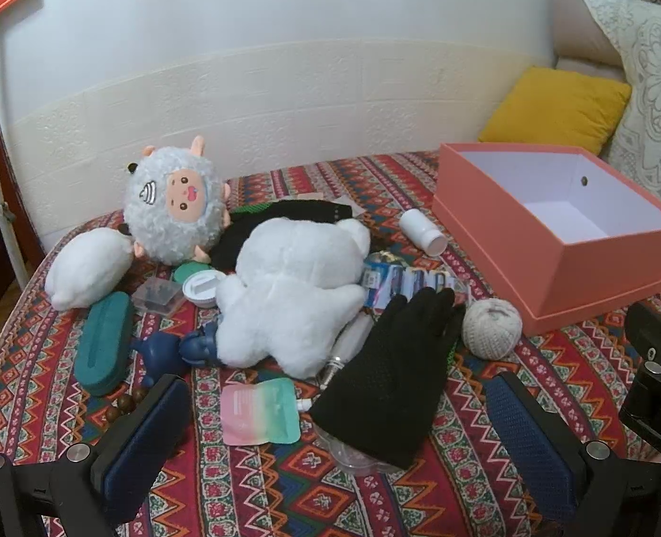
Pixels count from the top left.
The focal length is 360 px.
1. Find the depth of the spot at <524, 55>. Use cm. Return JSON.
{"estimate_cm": 78.7}
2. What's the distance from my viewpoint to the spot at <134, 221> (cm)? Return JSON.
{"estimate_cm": 43.6}
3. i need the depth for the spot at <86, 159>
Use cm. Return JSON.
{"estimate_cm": 69.6}
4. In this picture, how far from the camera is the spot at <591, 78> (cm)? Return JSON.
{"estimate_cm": 60.9}
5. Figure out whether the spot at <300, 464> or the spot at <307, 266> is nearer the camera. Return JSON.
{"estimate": "spot at <300, 464>"}
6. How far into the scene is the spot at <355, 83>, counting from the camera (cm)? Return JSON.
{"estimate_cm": 77.0}
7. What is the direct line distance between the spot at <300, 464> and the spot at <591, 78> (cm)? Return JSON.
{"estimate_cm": 99.3}
